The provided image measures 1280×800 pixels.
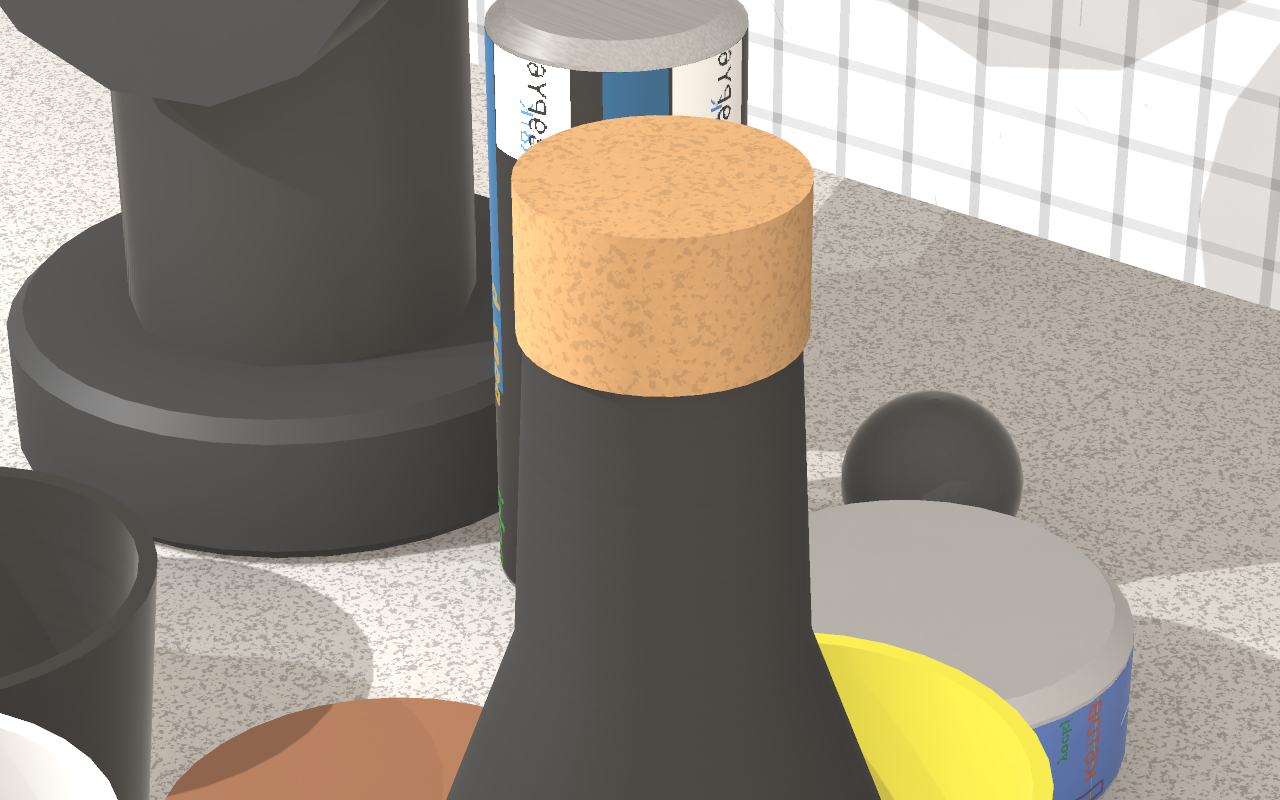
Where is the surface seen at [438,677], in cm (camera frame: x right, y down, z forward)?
(-4.2, 5.8, 64.7)

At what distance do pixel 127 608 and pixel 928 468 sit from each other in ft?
0.75

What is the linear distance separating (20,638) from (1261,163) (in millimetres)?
527

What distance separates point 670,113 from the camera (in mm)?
606

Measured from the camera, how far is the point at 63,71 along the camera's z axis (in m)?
0.94

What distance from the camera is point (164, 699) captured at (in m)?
0.64

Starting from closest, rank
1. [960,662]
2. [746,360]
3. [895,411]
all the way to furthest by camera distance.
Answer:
[746,360] < [960,662] < [895,411]

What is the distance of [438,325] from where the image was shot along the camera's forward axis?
2.333 feet

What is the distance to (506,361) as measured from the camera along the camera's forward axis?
64.6 centimetres

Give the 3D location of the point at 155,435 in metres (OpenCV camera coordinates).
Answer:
(-0.106, 0.008, 0.677)

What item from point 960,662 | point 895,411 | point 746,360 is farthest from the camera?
point 895,411

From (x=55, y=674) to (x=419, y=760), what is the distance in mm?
158

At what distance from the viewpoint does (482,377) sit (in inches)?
27.19

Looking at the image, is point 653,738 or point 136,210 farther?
point 136,210

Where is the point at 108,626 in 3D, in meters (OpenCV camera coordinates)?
(-0.081, 0.035, 0.475)

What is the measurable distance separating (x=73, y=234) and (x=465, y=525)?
7.66 inches

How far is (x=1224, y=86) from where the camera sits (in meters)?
0.95

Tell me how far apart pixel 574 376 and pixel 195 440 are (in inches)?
14.99

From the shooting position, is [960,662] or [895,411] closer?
[960,662]

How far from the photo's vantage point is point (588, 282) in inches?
11.75

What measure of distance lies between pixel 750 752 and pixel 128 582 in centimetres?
20.5

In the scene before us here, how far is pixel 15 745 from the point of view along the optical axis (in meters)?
0.44
